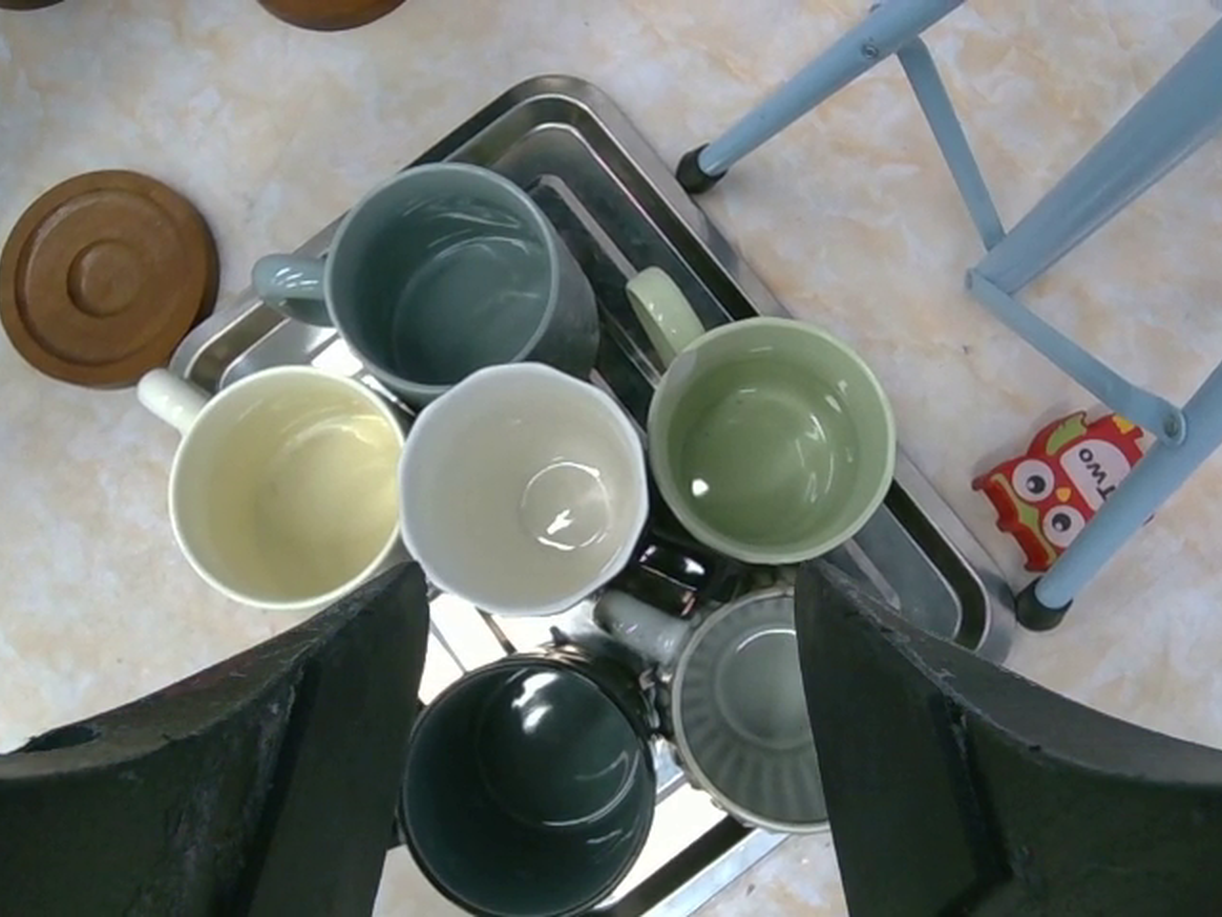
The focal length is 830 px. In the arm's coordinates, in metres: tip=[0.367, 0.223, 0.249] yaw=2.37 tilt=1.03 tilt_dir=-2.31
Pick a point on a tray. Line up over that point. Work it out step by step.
Tray: pixel (550, 134)
Going straight down, the gripper lands at: (640, 590)
Gap right in the picture ≈ -0.046 m
Gap up in the picture ≈ 0.223 m
Picture right, in the arm's axes = (cos(yaw), sin(yaw)) = (cos(2.37), sin(2.37)) = (-0.717, 0.697)
Picture up, in the arm's axes = (-sin(yaw), cos(yaw)) = (-0.697, -0.717)
Move = gap right × picture right + gap up × picture up = -0.046 × (-0.717, 0.697) + 0.223 × (-0.697, -0.717) = (-0.122, -0.192) m
Target = tip + move = (0.367, 0.223) + (-0.122, -0.192) = (0.245, 0.031) m
Length of the move = √((-0.122)² + (-0.192)²) = 0.227 m
Lined up to begin with (within 0.02 m)? 0.227 ≥ 0.02, so no
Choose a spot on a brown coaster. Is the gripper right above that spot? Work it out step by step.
Brown coaster: pixel (105, 272)
Going straight down, the gripper lands at: (640, 590)
Gap right in the picture ≈ -0.268 m
Gap up in the picture ≈ 0.156 m
Picture right, in the arm's axes = (cos(yaw), sin(yaw)) = (cos(2.37), sin(2.37)) = (-0.717, 0.697)
Picture up, in the arm's axes = (-sin(yaw), cos(yaw)) = (-0.697, -0.717)
Move = gap right × picture right + gap up × picture up = -0.268 × (-0.717, 0.697) + 0.156 × (-0.697, -0.717) = (0.083, -0.299) m
Target = tip + move = (0.367, 0.223) + (0.083, -0.299) = (0.450, -0.076) m
Length of the move = √(0.083² + (-0.299)²) = 0.310 m
Lined up (within 0.02 m)? 0.310 ≥ 0.02, so no
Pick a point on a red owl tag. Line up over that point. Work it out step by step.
Red owl tag: pixel (1051, 486)
Going straight down, the gripper lands at: (640, 590)
Gap right in the picture ≈ 0.174 m
Gap up in the picture ≈ 0.045 m
Picture right, in the arm's axes = (cos(yaw), sin(yaw)) = (cos(2.37), sin(2.37)) = (-0.717, 0.697)
Picture up, in the arm's axes = (-sin(yaw), cos(yaw)) = (-0.697, -0.717)
Move = gap right × picture right + gap up × picture up = 0.174 × (-0.717, 0.697) + 0.045 × (-0.697, -0.717) = (-0.156, 0.089) m
Target = tip + move = (0.367, 0.223) + (-0.156, 0.089) = (0.211, 0.312) m
Length of the move = √((-0.156)² + 0.089²) = 0.180 m
Lined up to begin with (within 0.02 m)? 0.180 ≥ 0.02, so no
